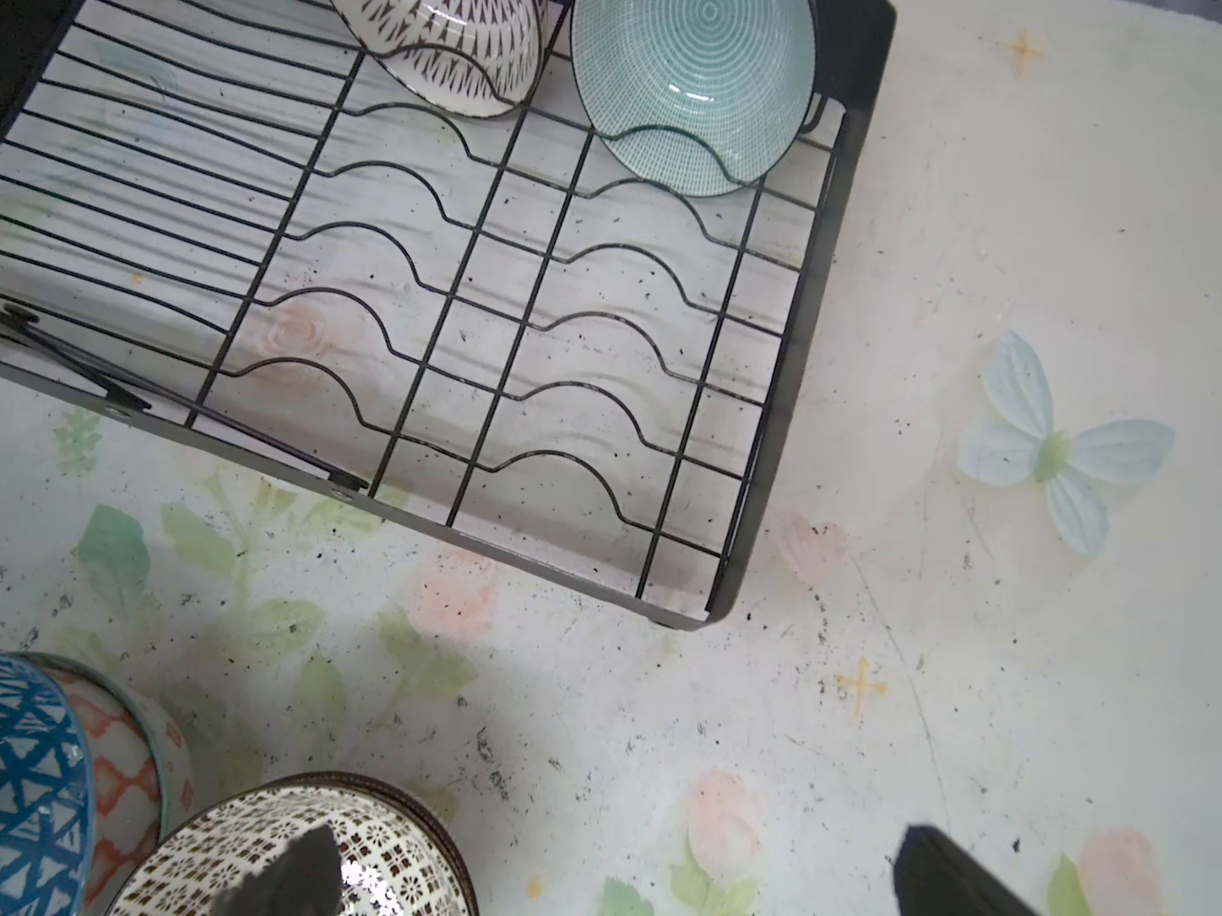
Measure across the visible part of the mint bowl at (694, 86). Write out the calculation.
Real size ≈ 11.0 cm
Edge pixels: (580, 98), (812, 98)
Size in pixels = 812 - 580 = 232 px
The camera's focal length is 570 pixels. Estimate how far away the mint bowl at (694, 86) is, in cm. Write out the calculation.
Depth = focal length × real size / size in pixels = 570 × 11.0 / 232 = 27.0 cm
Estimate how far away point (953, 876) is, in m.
0.082
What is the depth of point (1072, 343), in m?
0.309
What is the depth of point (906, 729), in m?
0.270
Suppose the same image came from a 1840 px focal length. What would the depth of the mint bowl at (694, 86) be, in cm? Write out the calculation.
Depth = focal length × real size / size in pixels = 1840 × 11.0 / 232 = 87.2 cm
